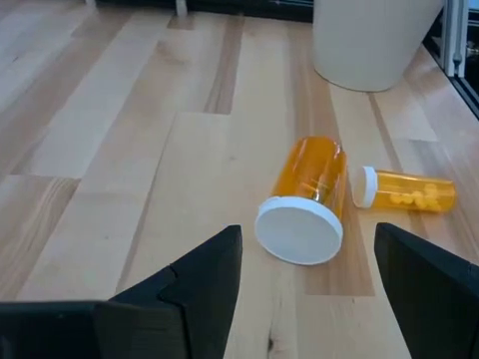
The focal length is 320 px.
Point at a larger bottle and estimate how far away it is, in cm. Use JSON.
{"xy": [304, 189], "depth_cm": 16.8}
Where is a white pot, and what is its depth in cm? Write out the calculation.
Location: (375, 40)
Opposite edges: (312, 46), (419, 46)
Size in the image = 419 - 312 = 107 px
Physical size: about 9.9 cm
Depth = focal length * physical size / size in the image = 320 * 9.9 / 107 = 29.6 cm
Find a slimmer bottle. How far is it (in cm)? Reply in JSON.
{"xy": [406, 189], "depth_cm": 20.7}
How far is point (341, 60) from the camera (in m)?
0.300
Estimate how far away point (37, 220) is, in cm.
18.1
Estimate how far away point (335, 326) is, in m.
0.159
